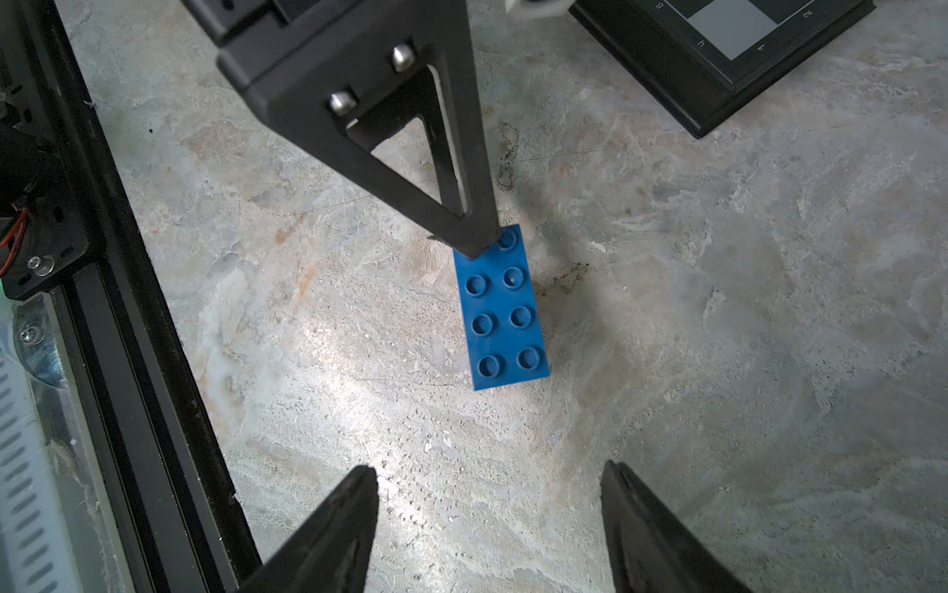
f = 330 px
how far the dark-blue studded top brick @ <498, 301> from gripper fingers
7.1 centimetres
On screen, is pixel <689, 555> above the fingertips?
no
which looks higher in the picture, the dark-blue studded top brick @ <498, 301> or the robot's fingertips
the dark-blue studded top brick @ <498, 301>
